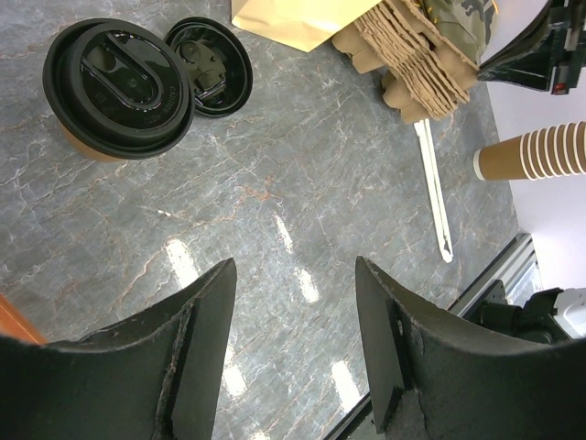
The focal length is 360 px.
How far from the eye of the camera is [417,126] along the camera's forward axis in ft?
1.914

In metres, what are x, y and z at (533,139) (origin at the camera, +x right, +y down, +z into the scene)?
(0.405, -0.140, 0.613)

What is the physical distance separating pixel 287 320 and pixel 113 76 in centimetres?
29.5

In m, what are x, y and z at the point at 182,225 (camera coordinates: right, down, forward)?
(-0.110, 0.005, 0.341)

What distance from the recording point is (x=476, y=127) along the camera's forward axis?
2.353 feet

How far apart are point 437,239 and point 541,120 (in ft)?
1.291

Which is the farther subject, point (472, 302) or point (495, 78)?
point (472, 302)

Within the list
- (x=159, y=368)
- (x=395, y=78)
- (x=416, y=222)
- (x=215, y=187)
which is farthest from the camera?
(x=416, y=222)

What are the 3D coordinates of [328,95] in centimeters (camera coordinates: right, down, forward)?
(3.9, -16.3, 46.8)

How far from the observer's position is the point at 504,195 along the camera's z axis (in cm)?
77.7

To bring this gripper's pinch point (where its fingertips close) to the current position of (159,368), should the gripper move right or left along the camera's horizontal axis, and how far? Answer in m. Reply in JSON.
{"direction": "left", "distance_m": 0.025}

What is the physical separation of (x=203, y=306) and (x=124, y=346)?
0.035 m

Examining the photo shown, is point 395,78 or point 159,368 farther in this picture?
point 395,78

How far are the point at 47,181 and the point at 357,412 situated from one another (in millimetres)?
437

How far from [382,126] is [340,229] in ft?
0.589

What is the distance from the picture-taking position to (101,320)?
0.965 ft

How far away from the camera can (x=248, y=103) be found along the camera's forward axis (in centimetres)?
39.4

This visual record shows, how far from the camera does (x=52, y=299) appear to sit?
275mm

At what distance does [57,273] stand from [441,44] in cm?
46.1

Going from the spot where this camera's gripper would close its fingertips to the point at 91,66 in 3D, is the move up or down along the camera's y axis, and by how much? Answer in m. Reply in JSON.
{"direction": "up", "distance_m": 0.108}

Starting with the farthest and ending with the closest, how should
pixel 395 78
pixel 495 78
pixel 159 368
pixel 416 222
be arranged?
pixel 416 222, pixel 395 78, pixel 495 78, pixel 159 368

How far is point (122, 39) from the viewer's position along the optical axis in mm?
219

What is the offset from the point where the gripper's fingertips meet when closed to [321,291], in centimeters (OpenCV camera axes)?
(3.1, 6.7, 29.2)

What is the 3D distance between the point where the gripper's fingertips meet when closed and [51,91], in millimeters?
175

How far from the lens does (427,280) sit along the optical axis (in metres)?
0.578

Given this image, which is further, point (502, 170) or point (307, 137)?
point (502, 170)

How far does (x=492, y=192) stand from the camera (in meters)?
0.743
